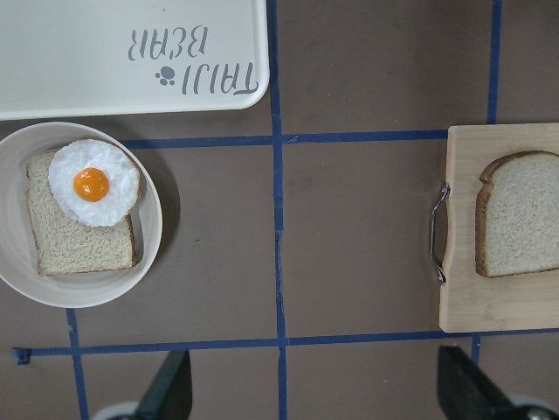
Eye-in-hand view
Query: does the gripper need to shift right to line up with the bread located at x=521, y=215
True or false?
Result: true
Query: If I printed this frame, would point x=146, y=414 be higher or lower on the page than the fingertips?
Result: lower
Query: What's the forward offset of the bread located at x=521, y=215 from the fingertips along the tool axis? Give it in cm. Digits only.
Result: 28.8
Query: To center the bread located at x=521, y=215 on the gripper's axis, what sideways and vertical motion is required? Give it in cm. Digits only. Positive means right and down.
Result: 25.2, -2.5
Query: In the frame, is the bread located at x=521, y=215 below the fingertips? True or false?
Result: false
